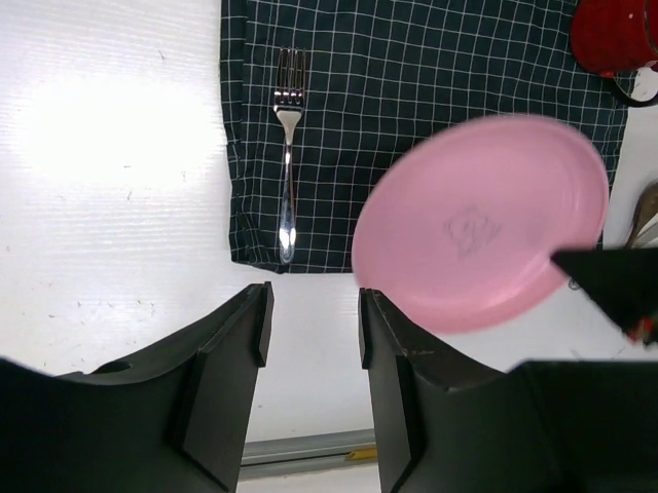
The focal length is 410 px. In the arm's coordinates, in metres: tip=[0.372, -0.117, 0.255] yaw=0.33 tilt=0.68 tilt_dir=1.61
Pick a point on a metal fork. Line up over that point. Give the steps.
Metal fork: at (288, 154)
Going straight down, the gripper lands at: (264, 210)
Offset right in the picture ≈ 0.022 m
Offset up in the picture ≈ 0.051 m
Picture right, in the arm's axes = (cos(yaw), sin(yaw)) = (cos(0.33), sin(0.33)) = (0.946, 0.324)
Picture up, in the arm's axes = (-sin(yaw), cos(yaw)) = (-0.324, 0.946)
Move = offset right * picture right + offset up * picture up = 0.022 * (0.946, 0.324) + 0.051 * (-0.324, 0.946) = (0.004, 0.055) m
Target = tip + move = (0.372, -0.117) + (0.004, 0.055) = (0.376, -0.062) m
Distance to move = sqrt(0.004^2 + 0.055^2) = 0.055 m
Lined up before the move (within 0.02 m)? 0.055 >= 0.02, so no
